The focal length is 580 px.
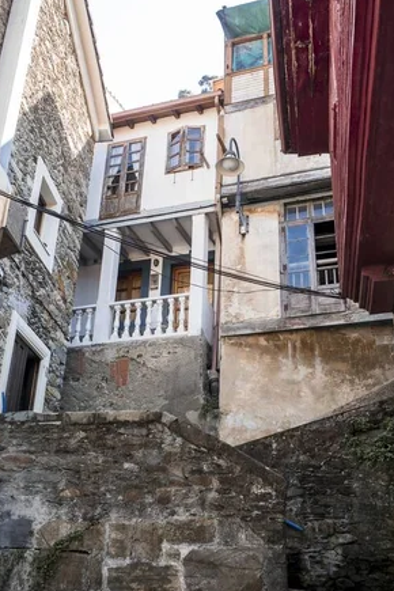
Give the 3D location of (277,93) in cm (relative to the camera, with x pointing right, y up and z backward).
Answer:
(83, 208, -601)

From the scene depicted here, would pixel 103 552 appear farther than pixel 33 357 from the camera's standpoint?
No

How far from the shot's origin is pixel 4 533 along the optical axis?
4.75 m

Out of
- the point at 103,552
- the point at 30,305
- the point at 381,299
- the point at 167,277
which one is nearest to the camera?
the point at 103,552

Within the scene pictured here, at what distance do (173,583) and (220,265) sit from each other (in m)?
6.15

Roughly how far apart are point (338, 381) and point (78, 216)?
543 cm

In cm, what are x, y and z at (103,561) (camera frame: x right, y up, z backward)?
(-73, -208, -452)

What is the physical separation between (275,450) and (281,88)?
453 centimetres

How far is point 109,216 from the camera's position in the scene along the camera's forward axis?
11.8 m

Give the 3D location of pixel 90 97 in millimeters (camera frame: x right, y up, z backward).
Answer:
(-2018, 3765, -11279)

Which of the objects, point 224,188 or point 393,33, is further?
point 224,188

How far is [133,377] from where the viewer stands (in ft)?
32.5

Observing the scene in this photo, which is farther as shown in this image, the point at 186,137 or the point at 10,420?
the point at 186,137

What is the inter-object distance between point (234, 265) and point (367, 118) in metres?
6.00

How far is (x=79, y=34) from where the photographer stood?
10.6m

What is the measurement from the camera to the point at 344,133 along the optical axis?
4.37 metres

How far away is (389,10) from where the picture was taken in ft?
10.2

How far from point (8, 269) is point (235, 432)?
387 cm

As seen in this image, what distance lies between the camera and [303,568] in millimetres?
6464

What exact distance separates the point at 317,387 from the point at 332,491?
1759 millimetres

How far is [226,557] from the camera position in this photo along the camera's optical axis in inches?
174

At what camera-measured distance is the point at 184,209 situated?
11.3m

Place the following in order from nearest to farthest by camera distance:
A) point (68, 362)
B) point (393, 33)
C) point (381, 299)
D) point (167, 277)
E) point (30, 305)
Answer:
1. point (393, 33)
2. point (381, 299)
3. point (30, 305)
4. point (68, 362)
5. point (167, 277)
